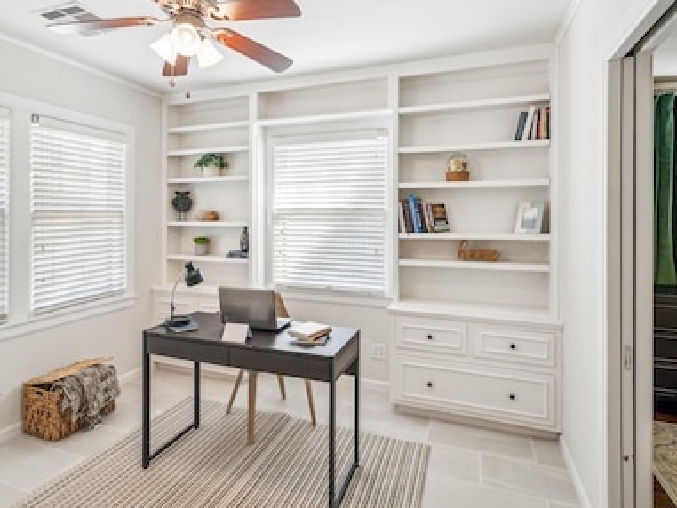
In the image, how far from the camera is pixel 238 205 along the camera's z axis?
3971 mm

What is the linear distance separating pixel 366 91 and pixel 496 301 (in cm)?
191

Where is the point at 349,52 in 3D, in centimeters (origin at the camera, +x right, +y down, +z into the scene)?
(7, -142, 294)

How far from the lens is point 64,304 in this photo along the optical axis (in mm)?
3148

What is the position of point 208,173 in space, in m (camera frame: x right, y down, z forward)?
(-1.19, -0.75, 3.86)

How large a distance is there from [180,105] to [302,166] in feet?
4.52

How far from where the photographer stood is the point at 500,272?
3222 millimetres

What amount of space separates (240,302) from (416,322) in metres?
1.28

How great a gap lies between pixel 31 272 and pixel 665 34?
3.63 m

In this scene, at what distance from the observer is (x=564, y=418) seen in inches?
107

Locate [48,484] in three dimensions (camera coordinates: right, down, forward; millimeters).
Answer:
(-1513, 1186, 2313)

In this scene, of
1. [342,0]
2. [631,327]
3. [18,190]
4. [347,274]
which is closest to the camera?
[631,327]

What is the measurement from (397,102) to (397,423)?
90.5 inches

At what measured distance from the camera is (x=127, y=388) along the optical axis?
11.7 ft

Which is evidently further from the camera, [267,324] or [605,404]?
[267,324]

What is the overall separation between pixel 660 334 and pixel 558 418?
3.56 ft

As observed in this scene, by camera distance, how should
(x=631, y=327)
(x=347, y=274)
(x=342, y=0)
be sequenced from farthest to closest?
(x=347, y=274)
(x=342, y=0)
(x=631, y=327)

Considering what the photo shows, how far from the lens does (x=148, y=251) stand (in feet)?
12.8

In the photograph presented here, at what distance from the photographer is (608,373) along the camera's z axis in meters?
1.78

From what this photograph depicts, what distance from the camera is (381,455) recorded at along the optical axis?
2.65m

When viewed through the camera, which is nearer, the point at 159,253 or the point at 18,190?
the point at 18,190

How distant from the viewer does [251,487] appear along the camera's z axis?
234cm

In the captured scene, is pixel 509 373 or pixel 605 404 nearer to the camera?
pixel 605 404
